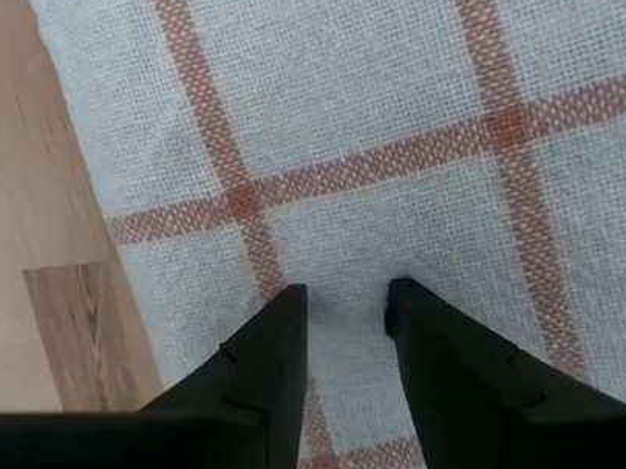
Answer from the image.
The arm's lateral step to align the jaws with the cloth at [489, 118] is 2.3 cm to the right.
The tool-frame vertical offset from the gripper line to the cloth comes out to 4.1 cm up.
